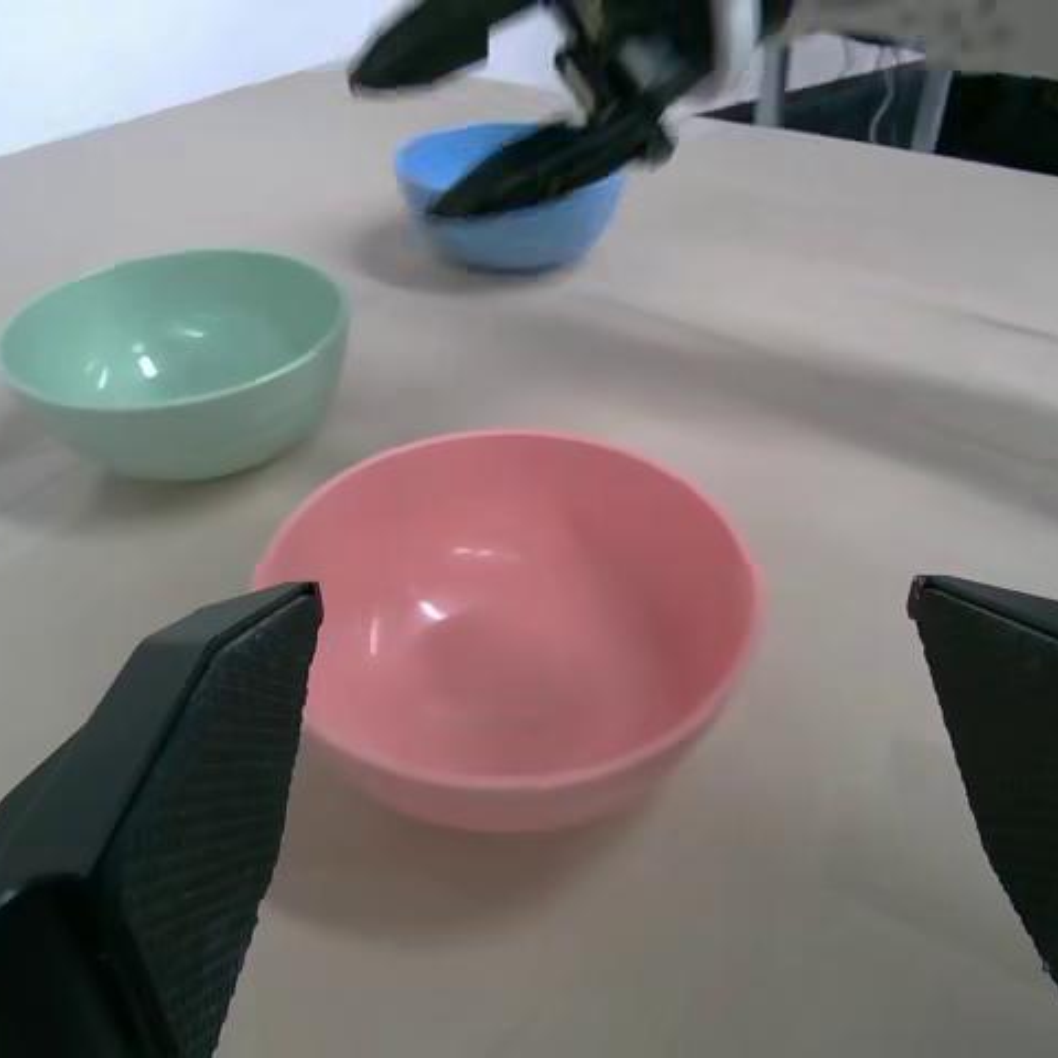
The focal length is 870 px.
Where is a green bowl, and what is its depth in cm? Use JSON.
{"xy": [177, 364], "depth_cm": 38.3}
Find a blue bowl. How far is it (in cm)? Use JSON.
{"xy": [534, 243], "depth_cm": 46.6}
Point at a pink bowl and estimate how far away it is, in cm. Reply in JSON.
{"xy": [541, 629], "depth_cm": 27.6}
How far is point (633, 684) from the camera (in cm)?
26.0
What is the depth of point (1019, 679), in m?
0.080
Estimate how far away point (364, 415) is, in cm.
37.3
